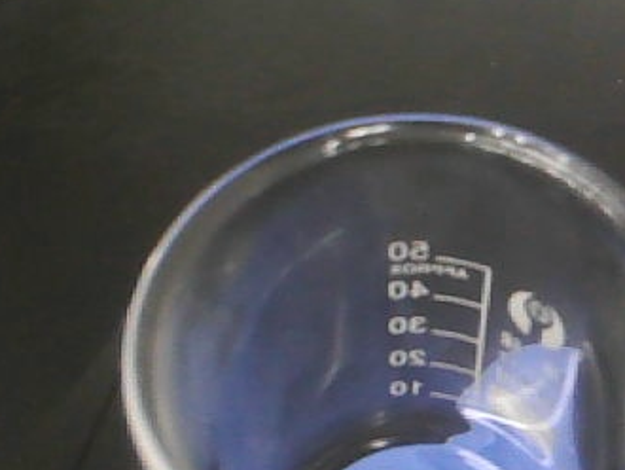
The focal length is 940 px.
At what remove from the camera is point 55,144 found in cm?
53.7

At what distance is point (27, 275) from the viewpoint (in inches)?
18.27

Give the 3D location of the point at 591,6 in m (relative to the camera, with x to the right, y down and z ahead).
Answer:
(0.201, -0.163, 0.650)

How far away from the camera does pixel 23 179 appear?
51.6 centimetres

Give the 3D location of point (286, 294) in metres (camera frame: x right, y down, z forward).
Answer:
(-0.003, 0.007, 0.118)

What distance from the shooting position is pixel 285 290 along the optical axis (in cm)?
11.7

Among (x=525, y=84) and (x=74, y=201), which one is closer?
(x=74, y=201)

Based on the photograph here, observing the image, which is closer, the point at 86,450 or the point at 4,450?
the point at 86,450

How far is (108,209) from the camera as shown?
49.9 cm

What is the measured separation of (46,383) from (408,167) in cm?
33.2

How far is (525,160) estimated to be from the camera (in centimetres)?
11.2

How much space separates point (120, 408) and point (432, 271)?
1.65 inches

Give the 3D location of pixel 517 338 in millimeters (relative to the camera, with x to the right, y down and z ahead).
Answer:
(26, 13, 120)

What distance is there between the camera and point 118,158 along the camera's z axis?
0.529 meters

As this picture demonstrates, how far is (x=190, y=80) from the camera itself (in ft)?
1.910

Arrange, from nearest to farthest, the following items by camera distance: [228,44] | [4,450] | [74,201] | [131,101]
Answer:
1. [4,450]
2. [74,201]
3. [131,101]
4. [228,44]

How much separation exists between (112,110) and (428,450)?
0.463 meters

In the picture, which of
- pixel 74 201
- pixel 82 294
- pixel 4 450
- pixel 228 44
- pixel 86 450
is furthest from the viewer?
pixel 228 44

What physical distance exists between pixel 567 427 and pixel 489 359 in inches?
0.50

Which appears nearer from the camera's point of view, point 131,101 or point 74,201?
point 74,201

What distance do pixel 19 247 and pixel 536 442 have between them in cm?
39.6

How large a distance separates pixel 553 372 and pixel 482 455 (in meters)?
0.016

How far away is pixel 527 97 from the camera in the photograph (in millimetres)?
569
